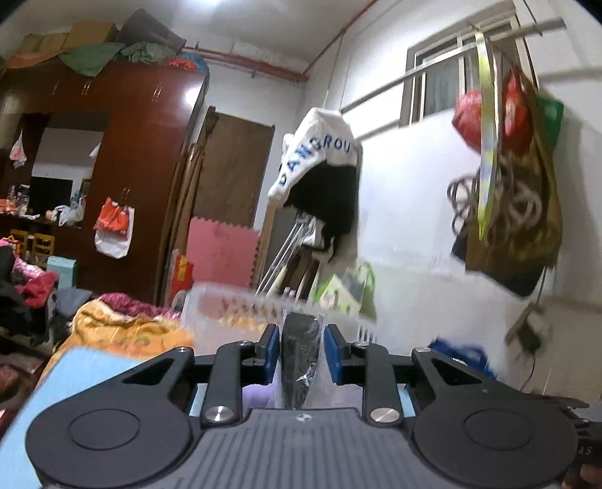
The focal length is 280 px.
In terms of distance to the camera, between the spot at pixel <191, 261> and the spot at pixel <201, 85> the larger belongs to the spot at pixel <191, 261>.
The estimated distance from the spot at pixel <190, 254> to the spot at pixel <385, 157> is 2.06 m.
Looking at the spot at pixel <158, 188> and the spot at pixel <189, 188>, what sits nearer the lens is the spot at pixel <158, 188>.
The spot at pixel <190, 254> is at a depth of 2.62 m.
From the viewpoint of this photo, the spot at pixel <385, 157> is 1.30 m away.
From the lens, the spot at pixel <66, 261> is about 1.77 m away.
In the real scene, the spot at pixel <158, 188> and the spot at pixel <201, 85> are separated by 1.02 m, point to point.
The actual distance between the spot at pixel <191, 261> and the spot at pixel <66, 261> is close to 1.25 m.
